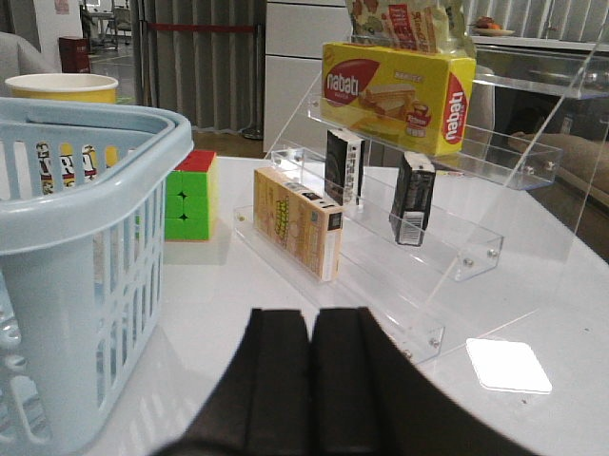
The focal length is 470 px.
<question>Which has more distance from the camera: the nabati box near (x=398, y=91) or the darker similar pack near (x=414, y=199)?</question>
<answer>the nabati box</answer>
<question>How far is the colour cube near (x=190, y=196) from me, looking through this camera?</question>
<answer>551 mm</answer>
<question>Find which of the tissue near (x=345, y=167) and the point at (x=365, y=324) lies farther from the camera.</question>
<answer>the tissue near (x=345, y=167)</answer>
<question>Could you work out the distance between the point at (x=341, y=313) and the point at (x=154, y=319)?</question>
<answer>327 mm</answer>
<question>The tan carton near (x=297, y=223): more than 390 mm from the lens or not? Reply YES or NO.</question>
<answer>YES</answer>
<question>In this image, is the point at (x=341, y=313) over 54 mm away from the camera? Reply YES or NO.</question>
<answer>YES</answer>
